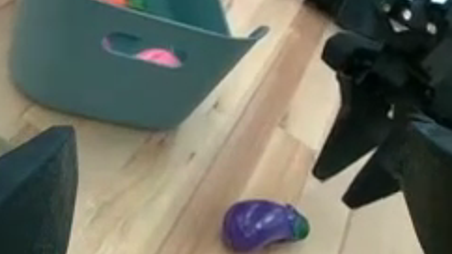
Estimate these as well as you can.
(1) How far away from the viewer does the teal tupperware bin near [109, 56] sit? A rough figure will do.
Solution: Roughly 42cm from the viewpoint.
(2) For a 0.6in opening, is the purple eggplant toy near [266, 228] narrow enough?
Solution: No
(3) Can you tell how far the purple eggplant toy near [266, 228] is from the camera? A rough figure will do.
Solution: Estimated at 43cm.
